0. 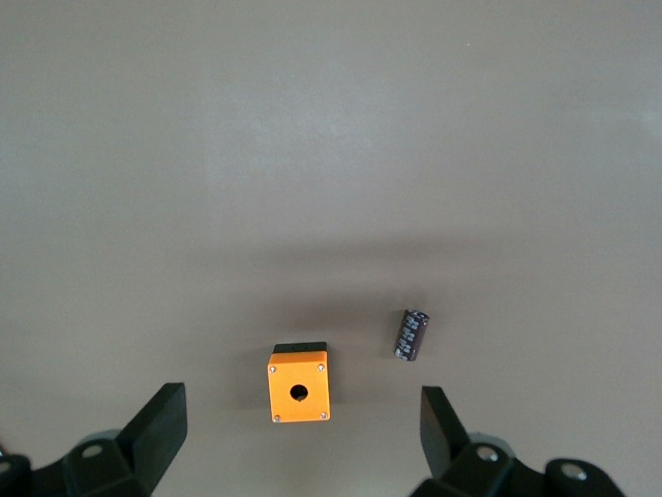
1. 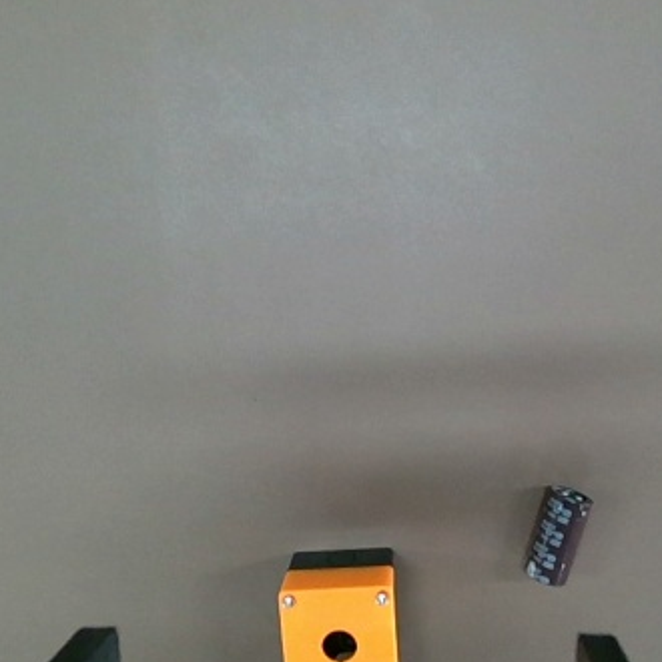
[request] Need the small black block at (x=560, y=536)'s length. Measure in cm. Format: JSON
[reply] {"result_cm": 6.9}
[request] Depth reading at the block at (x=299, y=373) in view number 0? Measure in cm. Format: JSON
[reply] {"result_cm": 49.1}
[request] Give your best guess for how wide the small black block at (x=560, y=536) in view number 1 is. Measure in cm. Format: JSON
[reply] {"result_cm": 3.2}
